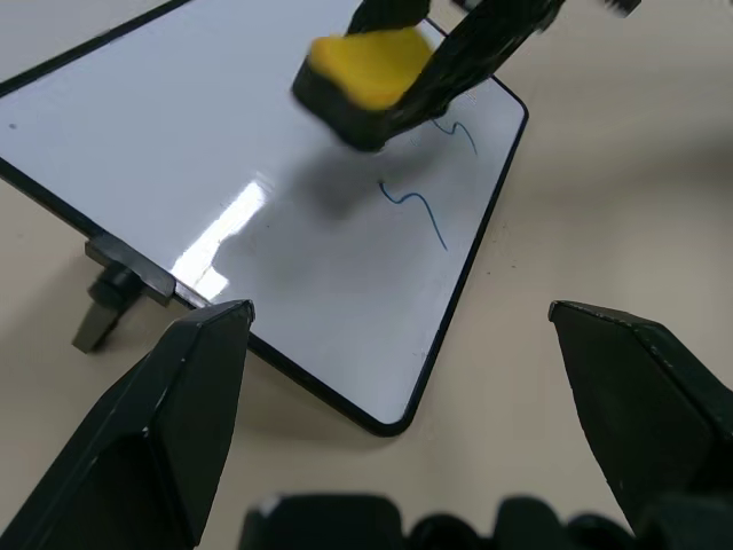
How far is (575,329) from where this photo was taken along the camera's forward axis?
0.096 meters

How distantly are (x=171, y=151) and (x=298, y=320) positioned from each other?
8.3 cm

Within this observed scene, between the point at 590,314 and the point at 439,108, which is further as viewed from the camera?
the point at 439,108

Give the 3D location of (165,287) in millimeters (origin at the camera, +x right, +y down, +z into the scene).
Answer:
(-69, 4, 153)

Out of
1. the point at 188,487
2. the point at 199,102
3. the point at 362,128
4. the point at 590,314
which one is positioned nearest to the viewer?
the point at 188,487

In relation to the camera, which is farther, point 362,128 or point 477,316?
point 477,316

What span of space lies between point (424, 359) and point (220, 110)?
0.141m

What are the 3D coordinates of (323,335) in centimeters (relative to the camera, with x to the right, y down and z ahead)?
(-1.7, 2.3, 17.9)

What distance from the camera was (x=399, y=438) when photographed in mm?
183

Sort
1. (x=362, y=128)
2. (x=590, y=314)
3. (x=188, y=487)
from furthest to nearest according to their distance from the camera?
(x=362, y=128) > (x=590, y=314) > (x=188, y=487)

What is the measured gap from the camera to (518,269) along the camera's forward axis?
0.238 metres

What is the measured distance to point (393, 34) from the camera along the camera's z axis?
0.511 ft

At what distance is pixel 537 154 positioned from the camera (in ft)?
1.001

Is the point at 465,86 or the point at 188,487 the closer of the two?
the point at 188,487

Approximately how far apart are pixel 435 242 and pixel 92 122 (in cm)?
15.7

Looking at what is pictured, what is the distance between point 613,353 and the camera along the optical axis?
0.080m

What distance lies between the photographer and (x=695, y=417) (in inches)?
2.39

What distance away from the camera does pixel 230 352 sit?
0.297ft

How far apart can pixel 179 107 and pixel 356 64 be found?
0.092 m

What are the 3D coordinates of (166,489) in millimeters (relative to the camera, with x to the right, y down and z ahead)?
(-28, 30, 62)

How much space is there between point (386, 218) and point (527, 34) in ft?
0.324

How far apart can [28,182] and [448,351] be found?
0.572ft

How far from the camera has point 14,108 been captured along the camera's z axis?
15.2cm
